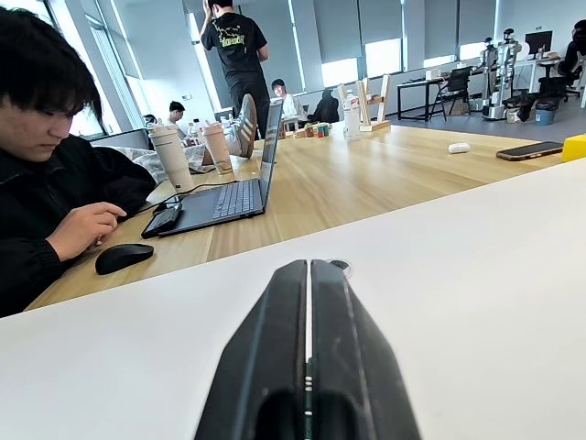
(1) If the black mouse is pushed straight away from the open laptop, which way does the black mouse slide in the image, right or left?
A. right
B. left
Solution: B
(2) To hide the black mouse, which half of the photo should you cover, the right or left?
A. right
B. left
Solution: B
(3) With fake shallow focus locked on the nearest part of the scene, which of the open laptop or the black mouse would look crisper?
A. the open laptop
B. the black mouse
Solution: B
